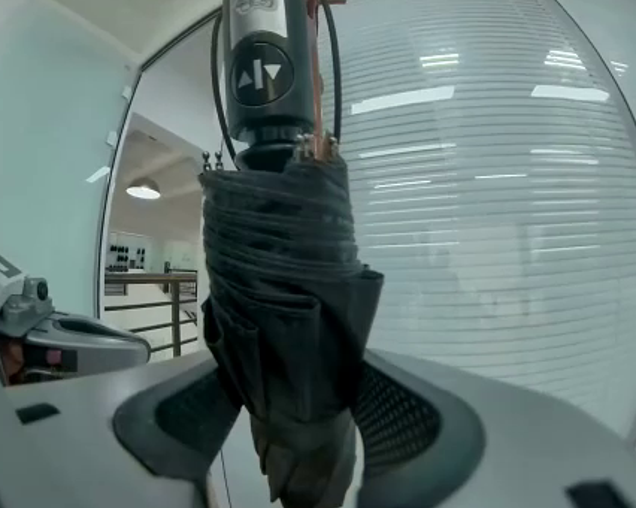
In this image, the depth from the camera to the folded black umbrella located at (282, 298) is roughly 6.5 cm.
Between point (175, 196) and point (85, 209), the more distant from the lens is point (175, 196).
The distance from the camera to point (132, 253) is 305.7 cm.
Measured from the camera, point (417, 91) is 39.1 cm away.
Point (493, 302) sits 32.9 cm from the camera.
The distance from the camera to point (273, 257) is 6.5 cm.
